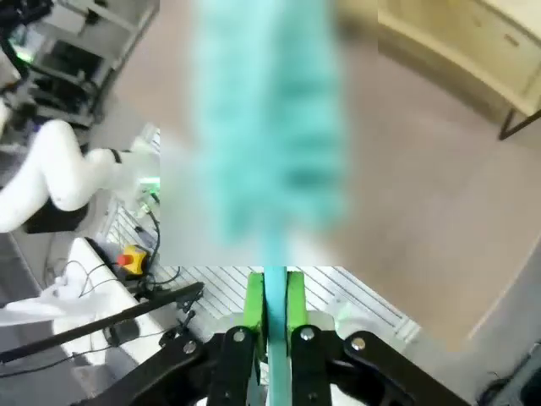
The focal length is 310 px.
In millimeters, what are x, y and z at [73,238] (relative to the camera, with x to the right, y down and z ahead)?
(-1637, 238, 2167)

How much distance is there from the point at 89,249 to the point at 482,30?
4.099ft

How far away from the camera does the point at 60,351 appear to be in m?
1.898

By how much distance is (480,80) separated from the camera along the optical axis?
37.5 cm

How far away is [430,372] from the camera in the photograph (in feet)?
4.217

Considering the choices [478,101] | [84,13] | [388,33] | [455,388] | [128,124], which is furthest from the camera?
[84,13]

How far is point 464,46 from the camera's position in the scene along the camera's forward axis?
1.233 feet

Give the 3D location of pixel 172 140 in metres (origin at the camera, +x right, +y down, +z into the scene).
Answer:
(-0.257, -0.180, 0.764)

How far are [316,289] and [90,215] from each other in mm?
2047

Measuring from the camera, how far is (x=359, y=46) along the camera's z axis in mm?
591

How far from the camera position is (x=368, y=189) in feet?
1.964

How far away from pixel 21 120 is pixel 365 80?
7.913ft

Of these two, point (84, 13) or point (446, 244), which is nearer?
point (446, 244)

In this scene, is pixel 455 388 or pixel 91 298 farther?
pixel 455 388

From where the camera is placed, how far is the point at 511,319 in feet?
3.721

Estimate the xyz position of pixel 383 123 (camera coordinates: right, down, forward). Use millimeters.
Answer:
(230, -175, 583)

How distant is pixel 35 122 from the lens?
1814mm

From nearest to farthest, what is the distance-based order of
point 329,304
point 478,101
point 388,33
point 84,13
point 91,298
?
point 478,101
point 388,33
point 329,304
point 91,298
point 84,13

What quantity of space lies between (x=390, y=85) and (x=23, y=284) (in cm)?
376.7

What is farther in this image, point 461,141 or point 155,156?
point 155,156

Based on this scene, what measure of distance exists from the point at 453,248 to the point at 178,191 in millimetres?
766

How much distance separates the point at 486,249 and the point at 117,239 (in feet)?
3.685

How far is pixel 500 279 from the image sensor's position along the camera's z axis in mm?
498
